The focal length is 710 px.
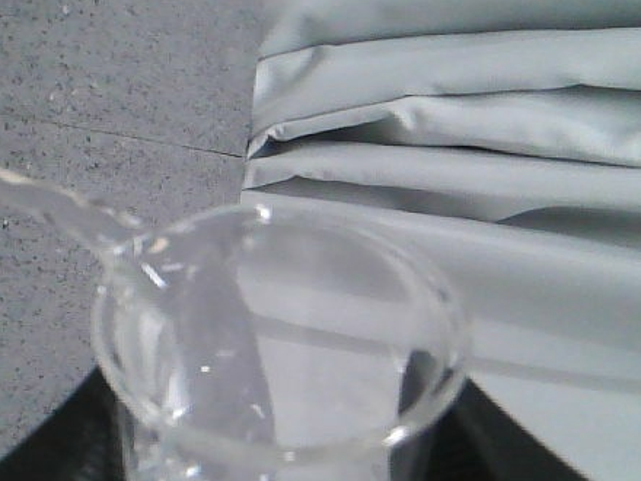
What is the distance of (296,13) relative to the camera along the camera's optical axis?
1.885 feet

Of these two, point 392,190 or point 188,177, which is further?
point 392,190

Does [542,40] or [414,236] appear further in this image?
[414,236]

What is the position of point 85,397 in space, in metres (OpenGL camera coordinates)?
(-0.032, -0.021, -0.097)

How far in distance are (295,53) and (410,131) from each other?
0.134m

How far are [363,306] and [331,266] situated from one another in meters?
0.012

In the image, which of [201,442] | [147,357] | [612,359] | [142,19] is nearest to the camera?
[201,442]

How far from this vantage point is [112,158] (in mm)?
424

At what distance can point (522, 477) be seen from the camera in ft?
0.267

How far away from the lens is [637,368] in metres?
0.539

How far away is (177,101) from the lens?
0.481 meters

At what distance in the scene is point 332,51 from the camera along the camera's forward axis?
1.896 ft

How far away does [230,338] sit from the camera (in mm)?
127

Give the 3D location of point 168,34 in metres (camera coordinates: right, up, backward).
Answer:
(-0.100, 0.135, -0.459)

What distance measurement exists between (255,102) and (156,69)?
151mm

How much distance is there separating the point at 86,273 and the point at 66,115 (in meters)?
0.095

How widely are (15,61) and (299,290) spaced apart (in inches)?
10.84

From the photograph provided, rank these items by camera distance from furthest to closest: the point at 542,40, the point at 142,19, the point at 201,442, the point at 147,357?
the point at 542,40
the point at 142,19
the point at 147,357
the point at 201,442

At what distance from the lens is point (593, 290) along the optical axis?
514mm

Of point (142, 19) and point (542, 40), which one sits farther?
point (542, 40)

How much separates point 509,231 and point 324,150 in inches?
6.03

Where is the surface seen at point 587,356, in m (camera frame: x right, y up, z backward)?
(0.198, -0.086, -0.549)

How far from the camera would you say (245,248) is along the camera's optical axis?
0.116 metres
